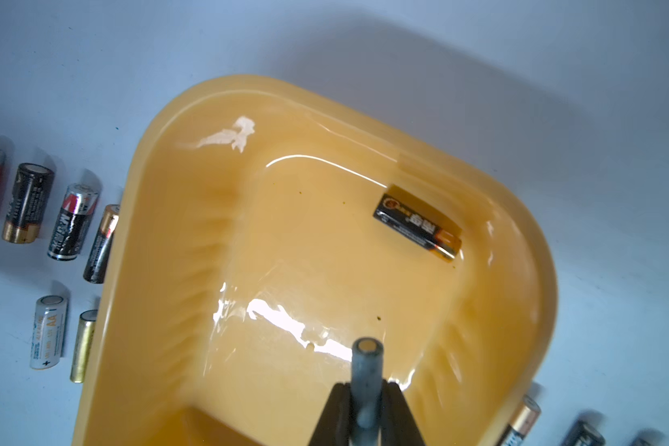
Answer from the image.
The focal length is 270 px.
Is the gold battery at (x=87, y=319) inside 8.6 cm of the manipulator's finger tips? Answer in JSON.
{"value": false}
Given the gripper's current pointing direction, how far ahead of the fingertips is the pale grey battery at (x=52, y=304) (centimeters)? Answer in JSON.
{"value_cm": 8.2}
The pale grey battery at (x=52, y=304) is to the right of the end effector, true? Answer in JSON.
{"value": false}
